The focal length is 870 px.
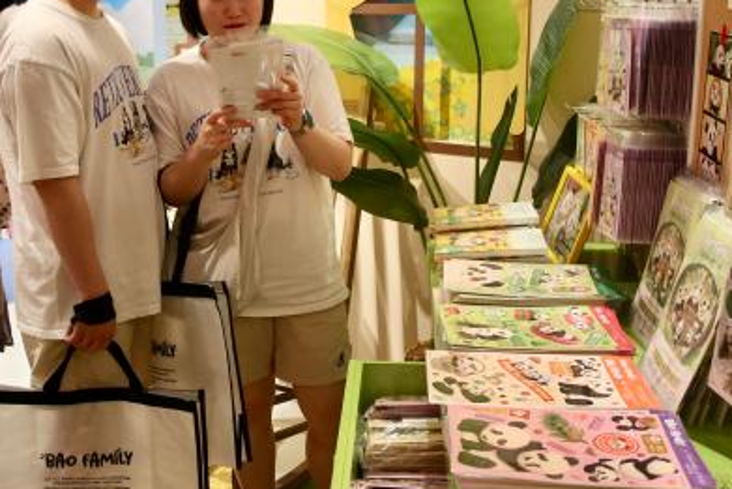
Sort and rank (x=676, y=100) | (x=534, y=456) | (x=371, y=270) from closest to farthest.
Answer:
(x=534, y=456) < (x=676, y=100) < (x=371, y=270)

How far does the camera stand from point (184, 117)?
81.0 inches

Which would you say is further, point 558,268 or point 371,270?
point 371,270

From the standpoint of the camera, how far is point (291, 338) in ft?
7.37

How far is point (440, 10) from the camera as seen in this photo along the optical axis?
2657 mm

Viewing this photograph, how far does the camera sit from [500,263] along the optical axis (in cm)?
208

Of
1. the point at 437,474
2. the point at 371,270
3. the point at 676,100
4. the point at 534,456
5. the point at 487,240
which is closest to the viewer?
the point at 534,456

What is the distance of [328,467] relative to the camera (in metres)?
2.45

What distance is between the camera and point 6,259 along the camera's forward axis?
16.7 feet

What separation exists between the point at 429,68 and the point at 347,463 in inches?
81.7

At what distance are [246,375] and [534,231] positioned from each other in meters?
0.83

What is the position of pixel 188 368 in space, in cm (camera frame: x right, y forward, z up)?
(-41, 207, -28)

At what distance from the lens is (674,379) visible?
1.47m

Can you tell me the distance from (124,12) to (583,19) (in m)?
2.86

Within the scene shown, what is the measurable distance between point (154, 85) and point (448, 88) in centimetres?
149

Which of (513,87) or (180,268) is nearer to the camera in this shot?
(180,268)

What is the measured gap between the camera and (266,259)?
7.08 ft

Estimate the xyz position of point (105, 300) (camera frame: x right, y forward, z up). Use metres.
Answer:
(-0.53, 1.84, -0.11)

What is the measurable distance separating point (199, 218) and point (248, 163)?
0.17 m

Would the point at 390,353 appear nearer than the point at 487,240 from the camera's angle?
No

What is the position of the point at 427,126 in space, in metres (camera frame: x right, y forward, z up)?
(0.24, 3.38, 0.46)

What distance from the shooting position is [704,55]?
1779 millimetres

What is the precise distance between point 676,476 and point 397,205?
1.80 m
